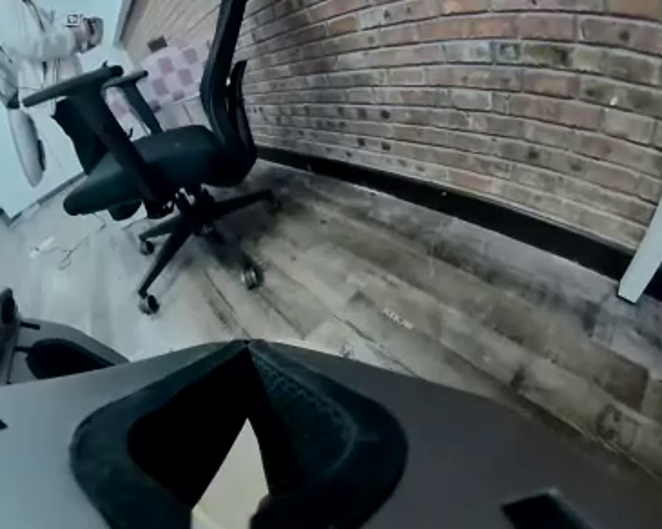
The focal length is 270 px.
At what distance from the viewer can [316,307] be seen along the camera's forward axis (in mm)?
775

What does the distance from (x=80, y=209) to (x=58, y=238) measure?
5.438 ft

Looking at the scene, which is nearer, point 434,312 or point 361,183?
point 434,312

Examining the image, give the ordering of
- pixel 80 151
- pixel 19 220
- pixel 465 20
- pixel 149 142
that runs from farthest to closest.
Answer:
1. pixel 19 220
2. pixel 80 151
3. pixel 149 142
4. pixel 465 20

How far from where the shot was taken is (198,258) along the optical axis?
1.001 meters

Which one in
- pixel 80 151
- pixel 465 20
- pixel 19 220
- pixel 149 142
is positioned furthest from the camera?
pixel 19 220

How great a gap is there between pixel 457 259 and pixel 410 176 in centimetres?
32.7

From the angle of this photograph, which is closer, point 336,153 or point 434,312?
point 434,312

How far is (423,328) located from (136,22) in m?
3.091

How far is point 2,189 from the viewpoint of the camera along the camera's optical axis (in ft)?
5.865

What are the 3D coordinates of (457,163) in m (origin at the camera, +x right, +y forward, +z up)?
(0.386, 0.779, 0.277)

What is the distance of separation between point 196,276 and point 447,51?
3.445 feet

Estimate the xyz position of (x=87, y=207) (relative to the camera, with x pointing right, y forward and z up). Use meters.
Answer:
(-0.641, 0.530, 0.129)

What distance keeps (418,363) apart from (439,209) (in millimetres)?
525

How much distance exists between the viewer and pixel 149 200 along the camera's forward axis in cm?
58.1

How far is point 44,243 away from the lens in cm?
142.4

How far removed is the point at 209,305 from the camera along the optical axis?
0.830 m

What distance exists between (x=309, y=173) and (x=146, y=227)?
37.63 inches

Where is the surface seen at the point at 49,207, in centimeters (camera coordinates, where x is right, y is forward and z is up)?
(-326.0, 207.2, 52.7)

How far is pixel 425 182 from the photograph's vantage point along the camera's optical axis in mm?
902

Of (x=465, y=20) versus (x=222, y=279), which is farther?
(x=222, y=279)

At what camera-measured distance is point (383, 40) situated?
2.071 feet

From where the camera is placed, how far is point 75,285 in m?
1.000
